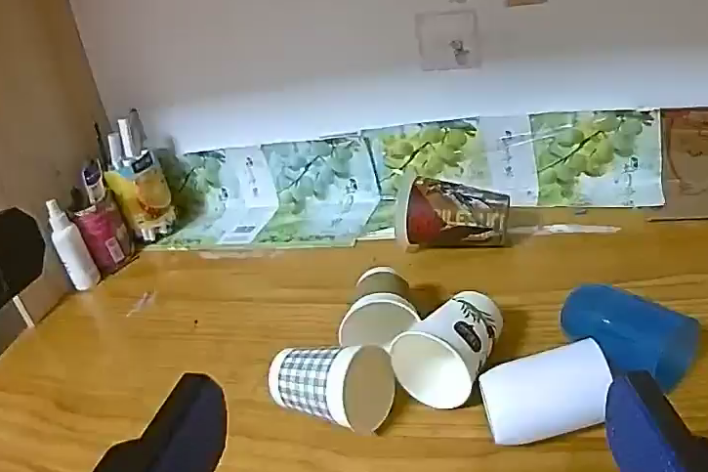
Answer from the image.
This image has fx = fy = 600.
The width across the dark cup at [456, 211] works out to 2.7 in.
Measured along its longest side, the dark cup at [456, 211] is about 4.5 in.
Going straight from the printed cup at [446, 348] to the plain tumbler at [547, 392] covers 3.2 in.
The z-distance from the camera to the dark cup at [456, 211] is 24.5 in.
